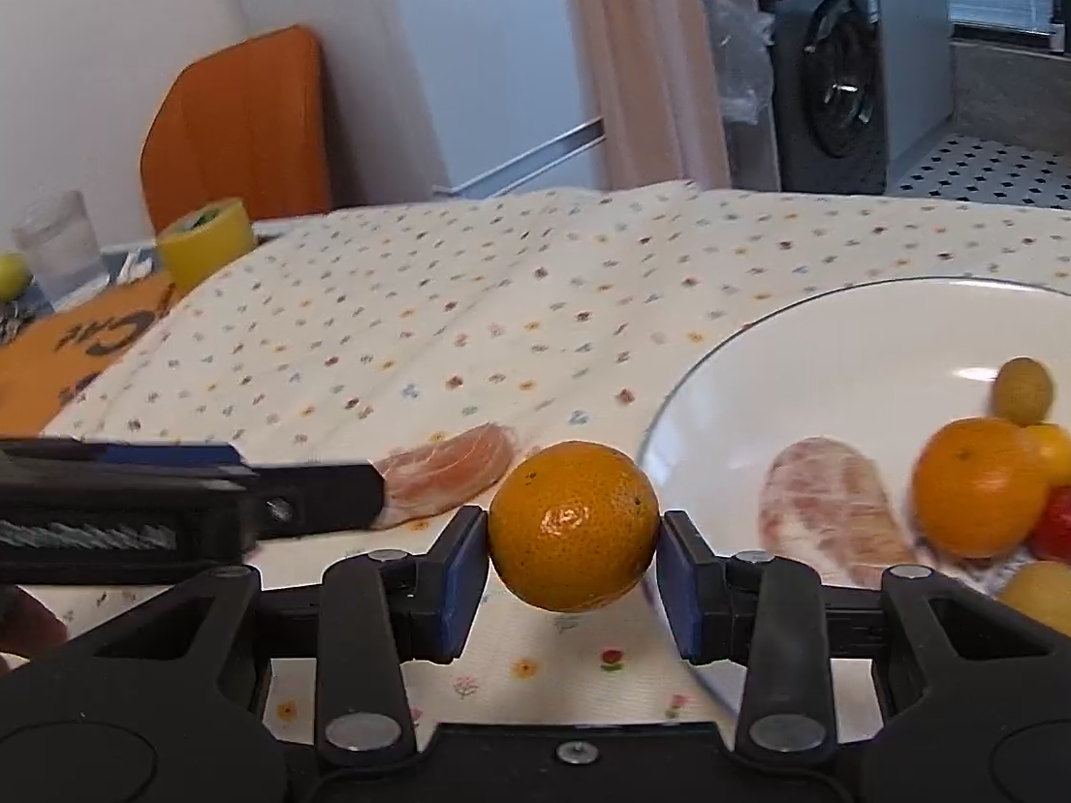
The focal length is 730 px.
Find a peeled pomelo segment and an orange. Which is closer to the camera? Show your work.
Peeled pomelo segment: at (831, 516), depth: about 19.3 cm
Orange: at (571, 526), depth: about 12.5 cm
Depths: 12.5 < 19.3
Closer: orange
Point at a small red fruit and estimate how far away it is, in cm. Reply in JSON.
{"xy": [1069, 521], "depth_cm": 16.8}
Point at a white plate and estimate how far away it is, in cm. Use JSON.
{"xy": [846, 333], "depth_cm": 25.5}
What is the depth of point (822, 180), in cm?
172.4
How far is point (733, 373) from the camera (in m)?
0.244
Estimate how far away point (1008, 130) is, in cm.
218.3
